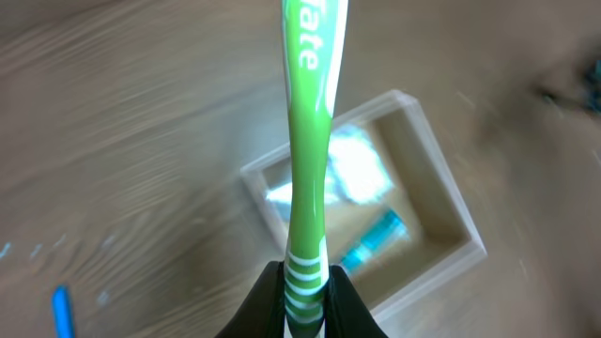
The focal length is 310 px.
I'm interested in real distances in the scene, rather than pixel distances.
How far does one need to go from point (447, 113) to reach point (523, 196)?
17.5 cm

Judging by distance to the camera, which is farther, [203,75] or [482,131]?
[482,131]

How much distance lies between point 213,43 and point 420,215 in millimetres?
357

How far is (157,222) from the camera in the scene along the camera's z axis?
0.37 m

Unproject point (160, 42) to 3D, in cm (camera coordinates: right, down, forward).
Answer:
(-18.0, -16.2, 38.5)

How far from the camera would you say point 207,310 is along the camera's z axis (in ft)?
1.21

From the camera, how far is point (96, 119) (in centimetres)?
36.4

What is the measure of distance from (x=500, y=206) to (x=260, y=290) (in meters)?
0.49

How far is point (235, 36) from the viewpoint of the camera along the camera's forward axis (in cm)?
40.3

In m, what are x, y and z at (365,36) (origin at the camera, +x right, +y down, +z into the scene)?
(0.091, -0.192, 0.436)

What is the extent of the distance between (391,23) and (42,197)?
0.50 meters

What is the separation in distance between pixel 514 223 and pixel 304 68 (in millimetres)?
509

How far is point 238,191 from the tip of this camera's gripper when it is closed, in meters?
0.30

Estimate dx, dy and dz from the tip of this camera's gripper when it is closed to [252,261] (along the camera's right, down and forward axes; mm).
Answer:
(-62, 81, 287)

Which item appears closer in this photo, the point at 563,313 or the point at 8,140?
the point at 8,140

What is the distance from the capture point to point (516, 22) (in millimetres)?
485

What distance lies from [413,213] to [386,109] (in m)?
0.16

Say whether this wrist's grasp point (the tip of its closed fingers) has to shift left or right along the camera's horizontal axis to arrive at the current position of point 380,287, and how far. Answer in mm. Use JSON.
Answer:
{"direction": "right", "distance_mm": 90}

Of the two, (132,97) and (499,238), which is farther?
(499,238)

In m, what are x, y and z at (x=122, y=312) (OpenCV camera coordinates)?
(-0.209, 0.165, 0.351)

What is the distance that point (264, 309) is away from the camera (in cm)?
6.4

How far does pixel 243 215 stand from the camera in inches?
15.16

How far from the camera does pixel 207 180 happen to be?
1.249 feet

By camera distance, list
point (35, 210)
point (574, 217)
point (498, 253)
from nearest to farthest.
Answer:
1. point (35, 210)
2. point (498, 253)
3. point (574, 217)

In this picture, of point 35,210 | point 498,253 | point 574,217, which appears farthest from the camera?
point 574,217

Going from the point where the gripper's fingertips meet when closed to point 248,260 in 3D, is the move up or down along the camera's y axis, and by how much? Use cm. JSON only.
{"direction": "down", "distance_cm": 7.9}

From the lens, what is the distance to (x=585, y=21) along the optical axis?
0.51 metres
